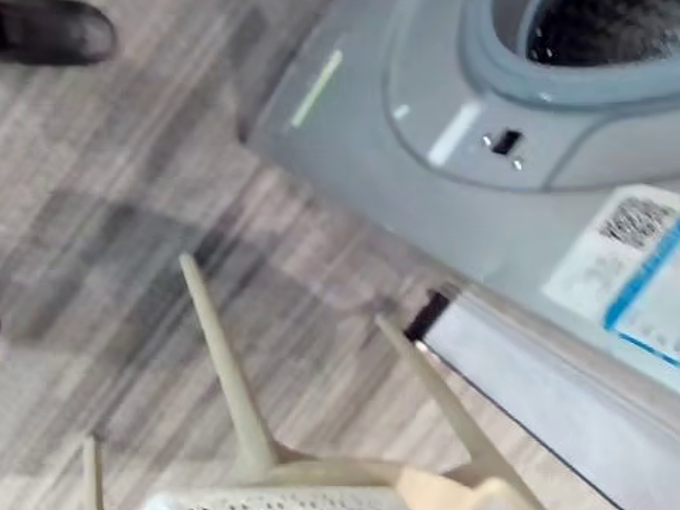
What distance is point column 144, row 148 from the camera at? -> 622 mm
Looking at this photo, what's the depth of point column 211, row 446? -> 752 mm
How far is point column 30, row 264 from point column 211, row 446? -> 417 mm
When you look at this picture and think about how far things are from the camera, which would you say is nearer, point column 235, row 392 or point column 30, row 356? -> point column 235, row 392
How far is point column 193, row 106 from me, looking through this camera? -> 638 mm
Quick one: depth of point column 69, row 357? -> 646 mm
